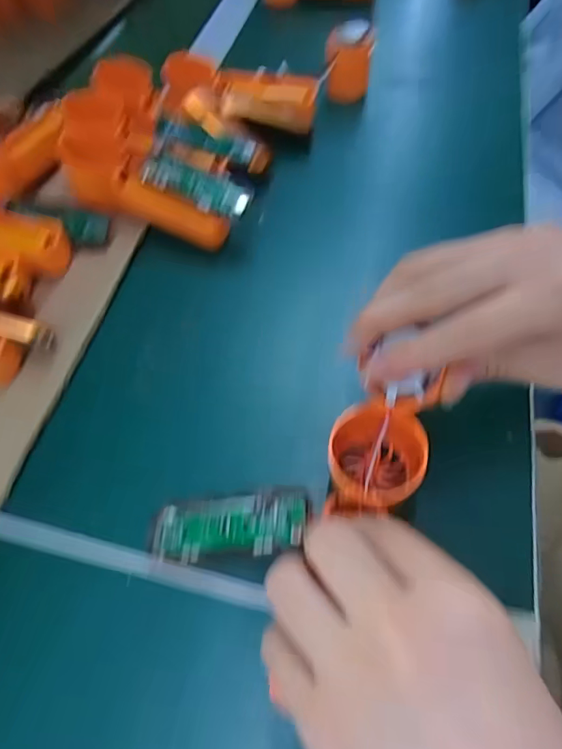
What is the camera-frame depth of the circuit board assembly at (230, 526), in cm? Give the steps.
Edges: (151, 541), (309, 517)
Real span across the view ≈ 7.9 cm
Span in pixels = √((309 - 151)² + (541 - 517)²) = 160 px
Focal length ≈ 460 px
Depth = focal length × real span / span in pixels = 460 × 7.9 / 160 = 22.7 cm
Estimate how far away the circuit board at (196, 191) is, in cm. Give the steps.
Edges: (143, 166), (248, 205)
Real span across the view ≈ 7.9 cm
Span in pixels = √((248 - 143)² + (205 - 166)²) = 112 px
Depth = focal length × real span / span in pixels = 460 × 7.9 / 112 = 32.4 cm
